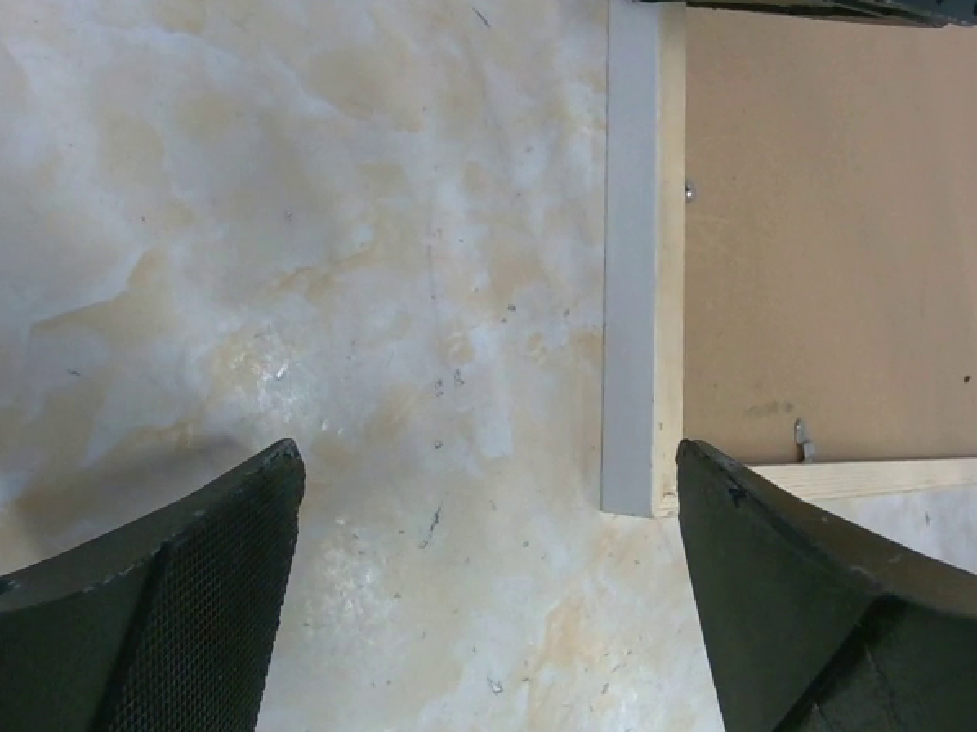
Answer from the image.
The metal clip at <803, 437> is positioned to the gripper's right.
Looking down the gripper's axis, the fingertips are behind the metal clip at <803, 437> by 84 mm.
